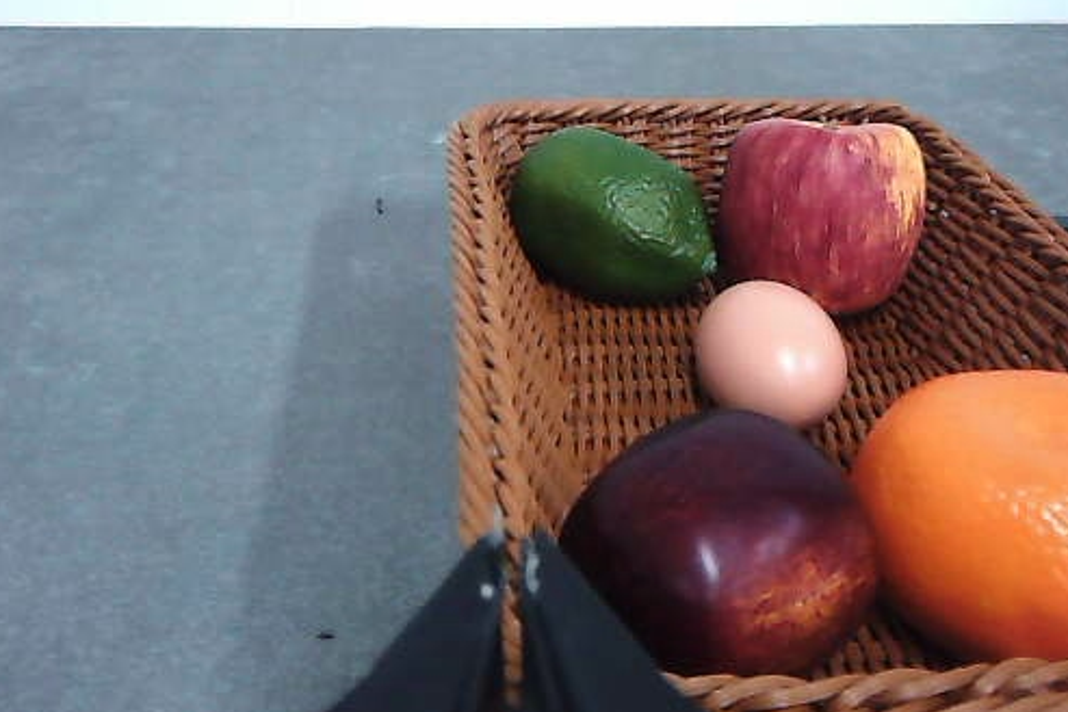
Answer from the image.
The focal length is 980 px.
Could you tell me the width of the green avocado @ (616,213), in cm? 5.8 centimeters.
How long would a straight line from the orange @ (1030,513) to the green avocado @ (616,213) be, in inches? 6.9 inches.
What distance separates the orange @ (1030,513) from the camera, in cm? 20.5 centimeters.
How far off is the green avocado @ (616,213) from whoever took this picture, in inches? 13.6 inches.
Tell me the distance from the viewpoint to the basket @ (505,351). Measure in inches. 10.0 inches.
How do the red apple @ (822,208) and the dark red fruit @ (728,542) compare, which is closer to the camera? The dark red fruit.
